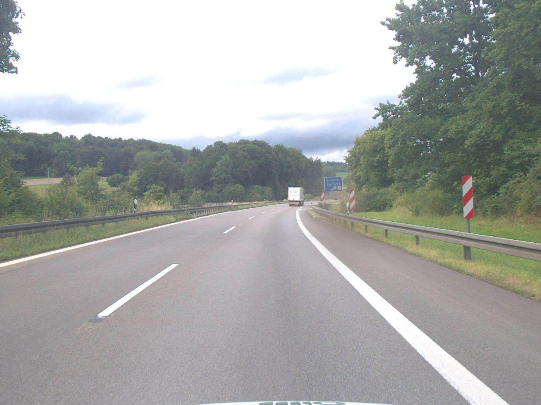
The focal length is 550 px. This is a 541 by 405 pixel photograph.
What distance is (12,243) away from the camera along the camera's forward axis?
14615mm

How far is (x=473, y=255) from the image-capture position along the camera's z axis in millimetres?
13819

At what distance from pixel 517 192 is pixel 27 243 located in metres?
19.3

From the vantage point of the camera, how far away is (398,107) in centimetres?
3313

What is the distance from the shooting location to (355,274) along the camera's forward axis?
1141 cm

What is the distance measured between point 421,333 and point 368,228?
2139 centimetres

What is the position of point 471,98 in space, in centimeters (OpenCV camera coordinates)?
(1046, -520, 2838)

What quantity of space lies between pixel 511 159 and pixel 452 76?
8.96 meters

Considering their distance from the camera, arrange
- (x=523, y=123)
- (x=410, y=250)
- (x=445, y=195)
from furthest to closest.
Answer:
(x=445, y=195) → (x=523, y=123) → (x=410, y=250)

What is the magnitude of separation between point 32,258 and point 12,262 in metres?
0.91

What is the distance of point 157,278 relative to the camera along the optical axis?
34.0 ft

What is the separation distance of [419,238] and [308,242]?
4.25 meters

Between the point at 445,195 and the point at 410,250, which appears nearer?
the point at 410,250

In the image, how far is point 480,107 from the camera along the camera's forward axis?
2646 centimetres

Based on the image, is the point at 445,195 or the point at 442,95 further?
the point at 445,195

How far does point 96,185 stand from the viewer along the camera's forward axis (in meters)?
44.2

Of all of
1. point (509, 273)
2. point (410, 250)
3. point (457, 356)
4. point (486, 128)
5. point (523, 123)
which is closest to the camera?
point (457, 356)

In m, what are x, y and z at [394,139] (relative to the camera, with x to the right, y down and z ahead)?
(7.13, -3.47, 31.42)

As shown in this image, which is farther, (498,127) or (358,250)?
(498,127)

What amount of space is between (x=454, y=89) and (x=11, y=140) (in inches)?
864

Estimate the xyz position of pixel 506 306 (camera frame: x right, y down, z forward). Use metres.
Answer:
(3.45, 1.46, 7.99)

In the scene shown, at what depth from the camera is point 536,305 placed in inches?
319

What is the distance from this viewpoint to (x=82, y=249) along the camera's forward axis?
16.3 metres
